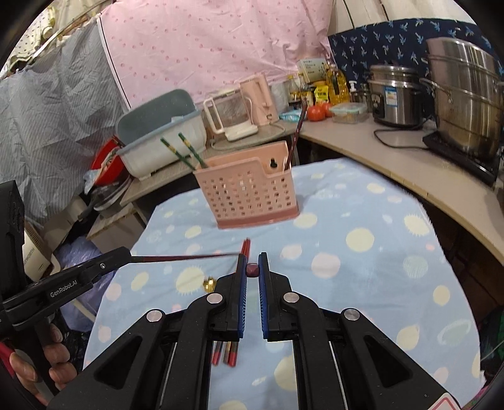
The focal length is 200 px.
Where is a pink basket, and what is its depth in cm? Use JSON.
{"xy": [245, 192], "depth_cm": 37.6}
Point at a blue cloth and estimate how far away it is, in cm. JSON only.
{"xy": [361, 245], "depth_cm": 29.3}
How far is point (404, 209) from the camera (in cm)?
32.0
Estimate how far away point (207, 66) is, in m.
0.789
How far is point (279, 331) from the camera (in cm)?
6.2
